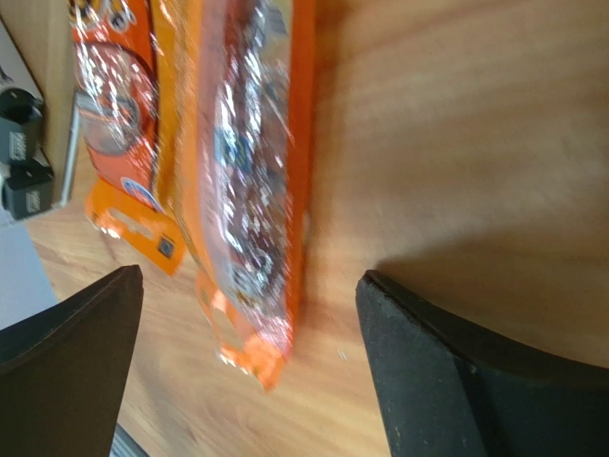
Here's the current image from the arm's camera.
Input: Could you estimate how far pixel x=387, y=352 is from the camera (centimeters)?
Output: 12.6 cm
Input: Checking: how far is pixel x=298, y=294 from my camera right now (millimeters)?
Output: 173 mm
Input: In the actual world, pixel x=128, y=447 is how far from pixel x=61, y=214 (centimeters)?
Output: 37.3 cm
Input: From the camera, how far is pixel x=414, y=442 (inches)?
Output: 4.1 in
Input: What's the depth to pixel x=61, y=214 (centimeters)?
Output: 41.7 cm
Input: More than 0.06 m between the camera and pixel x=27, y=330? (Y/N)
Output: Y
